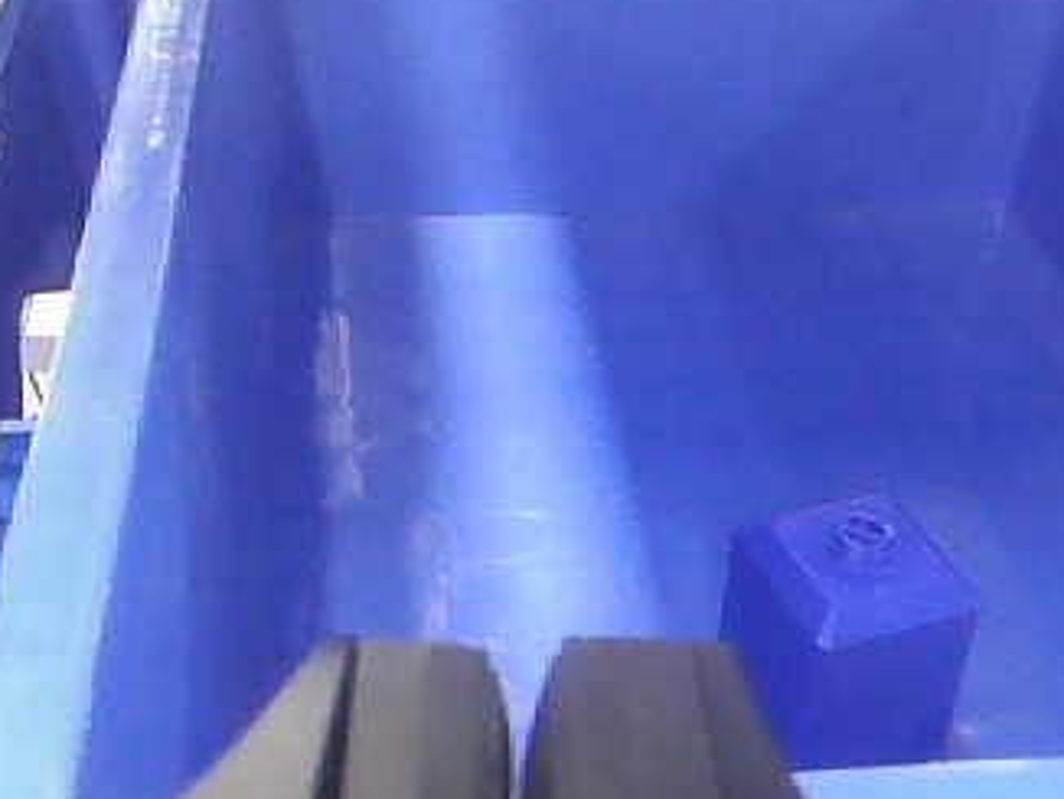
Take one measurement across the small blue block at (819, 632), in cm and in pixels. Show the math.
Actual size ≈ 6.1 cm
Edge pixels: (726, 640), (973, 621)
Size in the image = √((973 − 726)² + (640 − 621)²) = 248 px
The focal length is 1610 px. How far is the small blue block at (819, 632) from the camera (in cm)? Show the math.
Depth = focal length × actual size ÷ size in the image = 1610 × 6.1 ÷ 248 = 39.6 cm
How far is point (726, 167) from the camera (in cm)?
66.6
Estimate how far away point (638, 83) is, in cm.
64.4
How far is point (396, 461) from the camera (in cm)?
54.0
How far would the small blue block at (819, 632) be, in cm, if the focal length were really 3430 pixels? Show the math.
Depth = focal length × actual size ÷ size in the image = 3430 × 6.1 ÷ 248 = 84.4 cm
